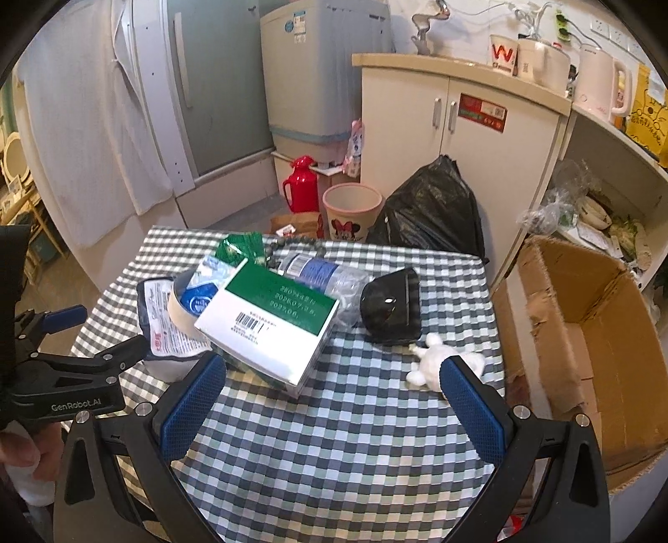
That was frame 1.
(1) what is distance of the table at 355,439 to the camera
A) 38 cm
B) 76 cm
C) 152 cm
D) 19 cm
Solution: D) 19 cm
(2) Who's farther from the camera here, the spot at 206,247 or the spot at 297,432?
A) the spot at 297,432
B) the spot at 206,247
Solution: B) the spot at 206,247
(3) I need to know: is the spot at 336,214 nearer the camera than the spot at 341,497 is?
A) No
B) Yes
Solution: A) No
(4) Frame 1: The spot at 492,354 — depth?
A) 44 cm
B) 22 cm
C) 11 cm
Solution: B) 22 cm
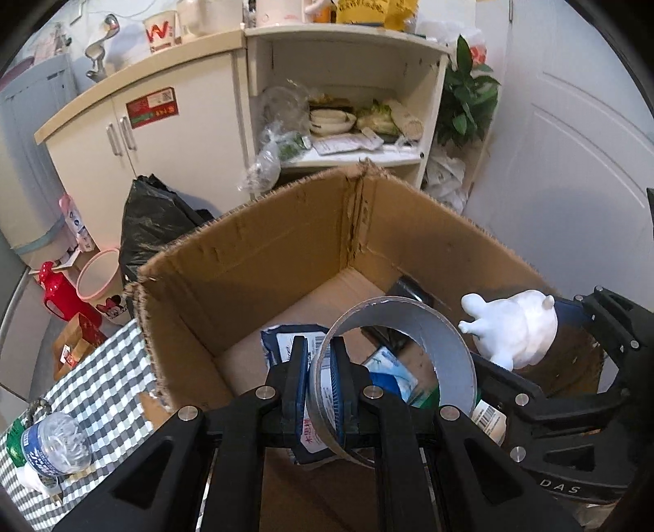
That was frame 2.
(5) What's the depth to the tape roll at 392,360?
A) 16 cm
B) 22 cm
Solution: B) 22 cm
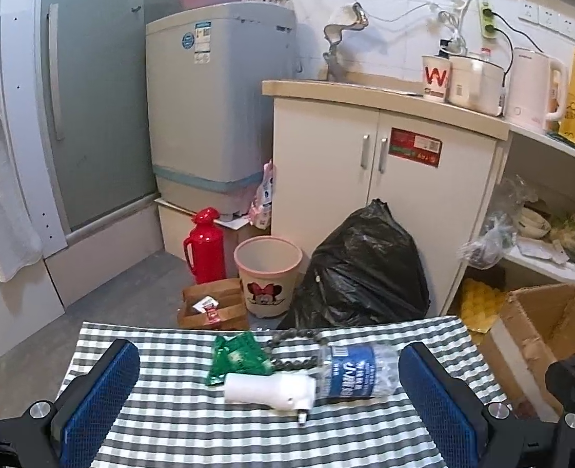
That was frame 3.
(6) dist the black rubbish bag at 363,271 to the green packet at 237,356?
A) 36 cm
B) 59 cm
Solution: B) 59 cm
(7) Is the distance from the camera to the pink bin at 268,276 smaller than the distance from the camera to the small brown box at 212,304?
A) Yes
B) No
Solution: B) No
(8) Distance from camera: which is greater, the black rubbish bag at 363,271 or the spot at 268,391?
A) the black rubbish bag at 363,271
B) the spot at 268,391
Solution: A) the black rubbish bag at 363,271
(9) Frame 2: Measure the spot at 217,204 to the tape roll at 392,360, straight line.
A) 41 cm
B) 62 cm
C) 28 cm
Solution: B) 62 cm
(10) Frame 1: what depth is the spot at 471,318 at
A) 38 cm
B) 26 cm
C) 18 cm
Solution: B) 26 cm
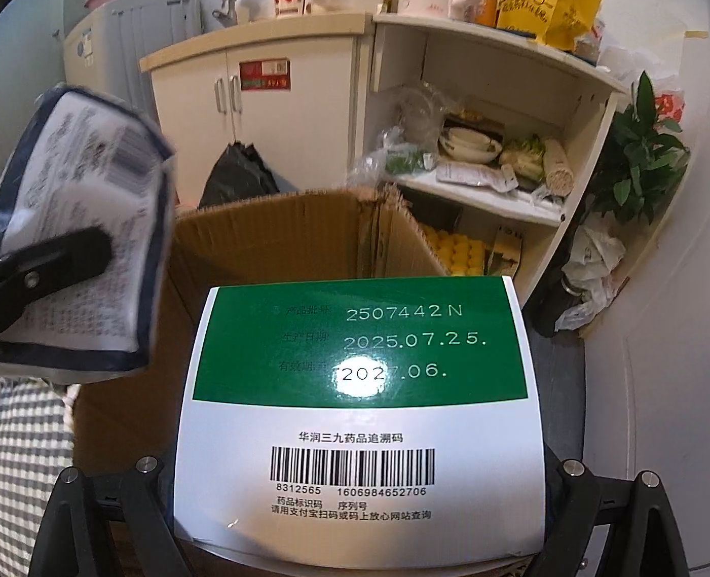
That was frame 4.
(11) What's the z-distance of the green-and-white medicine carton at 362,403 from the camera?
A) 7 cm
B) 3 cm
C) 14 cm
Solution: A) 7 cm
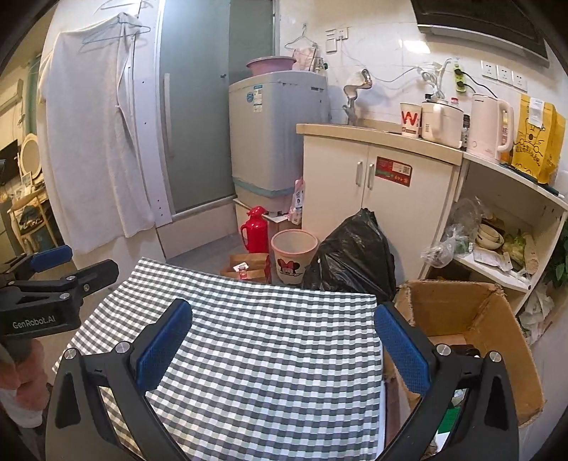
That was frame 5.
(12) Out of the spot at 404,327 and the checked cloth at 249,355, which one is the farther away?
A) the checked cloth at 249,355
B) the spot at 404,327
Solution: A) the checked cloth at 249,355
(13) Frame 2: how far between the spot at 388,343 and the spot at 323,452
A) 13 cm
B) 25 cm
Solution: A) 13 cm
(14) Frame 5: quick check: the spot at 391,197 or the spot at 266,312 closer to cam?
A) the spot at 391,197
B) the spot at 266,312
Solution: B) the spot at 266,312
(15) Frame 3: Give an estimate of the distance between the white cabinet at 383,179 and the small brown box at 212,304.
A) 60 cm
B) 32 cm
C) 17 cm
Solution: A) 60 cm
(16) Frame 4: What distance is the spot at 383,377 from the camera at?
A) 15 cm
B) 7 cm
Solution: B) 7 cm
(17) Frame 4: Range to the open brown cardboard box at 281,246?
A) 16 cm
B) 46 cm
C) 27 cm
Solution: C) 27 cm
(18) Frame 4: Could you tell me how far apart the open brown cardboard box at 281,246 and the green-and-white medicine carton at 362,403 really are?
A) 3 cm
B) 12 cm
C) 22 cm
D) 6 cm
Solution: C) 22 cm
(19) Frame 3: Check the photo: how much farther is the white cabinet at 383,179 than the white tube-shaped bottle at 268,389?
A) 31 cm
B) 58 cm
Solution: B) 58 cm
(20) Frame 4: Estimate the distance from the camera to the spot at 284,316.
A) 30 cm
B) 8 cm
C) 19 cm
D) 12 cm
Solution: B) 8 cm
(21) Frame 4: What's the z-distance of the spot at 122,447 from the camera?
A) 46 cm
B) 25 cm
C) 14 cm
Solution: C) 14 cm
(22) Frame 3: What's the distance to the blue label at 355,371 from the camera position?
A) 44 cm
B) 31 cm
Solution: B) 31 cm
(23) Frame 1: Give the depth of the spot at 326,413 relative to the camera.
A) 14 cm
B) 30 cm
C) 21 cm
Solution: C) 21 cm
